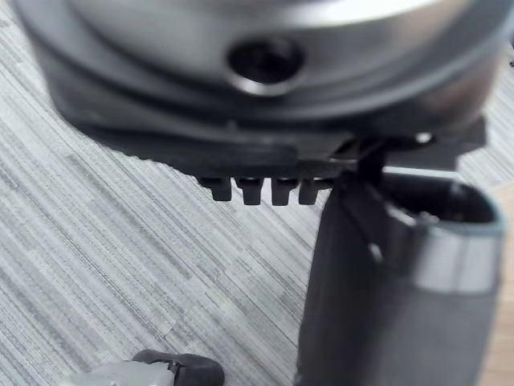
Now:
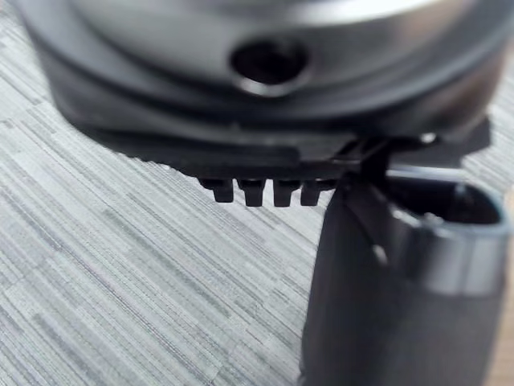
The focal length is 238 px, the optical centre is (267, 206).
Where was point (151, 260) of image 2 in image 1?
[114, 214]
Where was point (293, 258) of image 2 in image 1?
[261, 231]
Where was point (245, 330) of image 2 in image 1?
[203, 293]
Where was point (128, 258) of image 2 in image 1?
[89, 208]
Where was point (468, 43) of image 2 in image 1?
on the gripper
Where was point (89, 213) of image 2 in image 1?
[51, 155]
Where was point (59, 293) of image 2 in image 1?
[11, 234]
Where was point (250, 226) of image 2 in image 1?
hidden
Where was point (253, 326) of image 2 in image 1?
[212, 290]
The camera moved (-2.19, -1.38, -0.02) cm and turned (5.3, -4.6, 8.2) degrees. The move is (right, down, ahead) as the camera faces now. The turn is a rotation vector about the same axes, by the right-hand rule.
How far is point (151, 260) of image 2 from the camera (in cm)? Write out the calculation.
Same point in image 1: (114, 214)
Lens distortion: small
Without the rotation = (114, 214) rotated by (-5.3, 4.6, -8.2) degrees = (142, 255)
Shift in x = 142 - 151 = -9 px, too small to triangulate
Depth ≈ 62.0 cm
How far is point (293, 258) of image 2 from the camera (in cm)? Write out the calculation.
Same point in image 1: (261, 231)
Lens distortion: small
Without the rotation = (261, 231) rotated by (-5.3, 4.6, -8.2) degrees = (285, 253)
Shift in x = 285 - 293 = -8 px, too small to triangulate
Depth ≈ 71.3 cm
